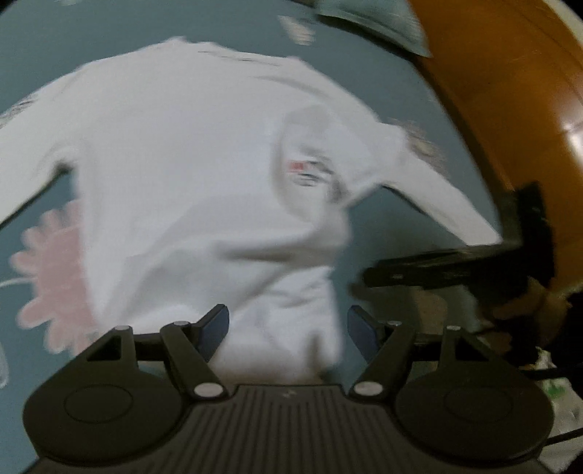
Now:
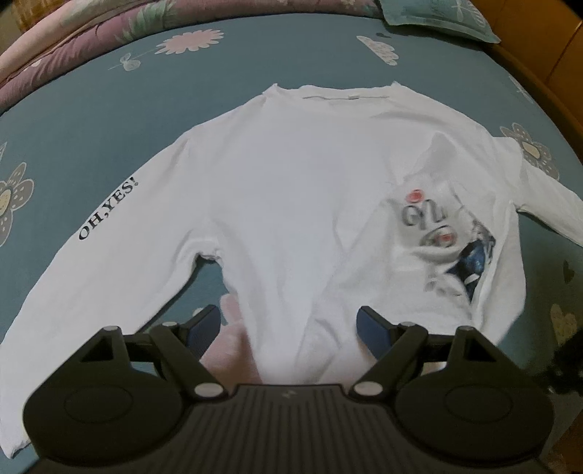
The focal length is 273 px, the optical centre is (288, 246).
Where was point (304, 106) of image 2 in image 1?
[195, 58]
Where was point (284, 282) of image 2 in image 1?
[123, 197]
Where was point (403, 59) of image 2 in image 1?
[318, 44]
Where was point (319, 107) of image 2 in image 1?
[208, 61]
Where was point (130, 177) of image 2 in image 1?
[28, 97]
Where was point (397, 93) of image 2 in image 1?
[291, 64]
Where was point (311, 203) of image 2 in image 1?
[167, 134]
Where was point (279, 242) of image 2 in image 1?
[128, 163]
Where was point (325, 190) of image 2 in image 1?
[184, 126]
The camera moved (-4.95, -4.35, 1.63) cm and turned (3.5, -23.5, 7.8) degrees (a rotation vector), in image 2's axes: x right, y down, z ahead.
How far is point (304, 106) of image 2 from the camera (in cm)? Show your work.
Same point in image 1: (195, 58)
Lens distortion: too large to triangulate
Depth ≈ 31.7 cm
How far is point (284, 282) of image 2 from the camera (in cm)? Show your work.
Same point in image 1: (123, 197)
Lens distortion: too large to triangulate
Depth ≈ 22.2 cm
